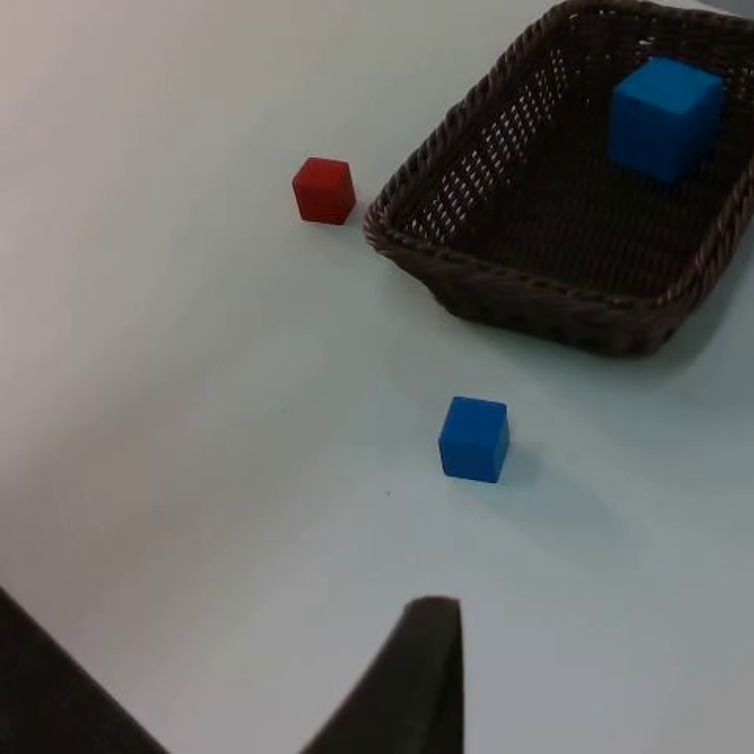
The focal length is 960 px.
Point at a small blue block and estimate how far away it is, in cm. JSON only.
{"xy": [474, 439], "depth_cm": 46.3}
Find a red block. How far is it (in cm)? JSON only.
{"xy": [323, 183], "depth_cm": 60.3}
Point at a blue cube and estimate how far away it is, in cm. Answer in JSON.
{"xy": [666, 107], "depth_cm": 57.1}
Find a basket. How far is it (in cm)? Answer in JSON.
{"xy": [537, 238], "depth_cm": 58.2}
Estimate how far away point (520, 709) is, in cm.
40.2
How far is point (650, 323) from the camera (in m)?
0.46
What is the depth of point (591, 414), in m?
0.51
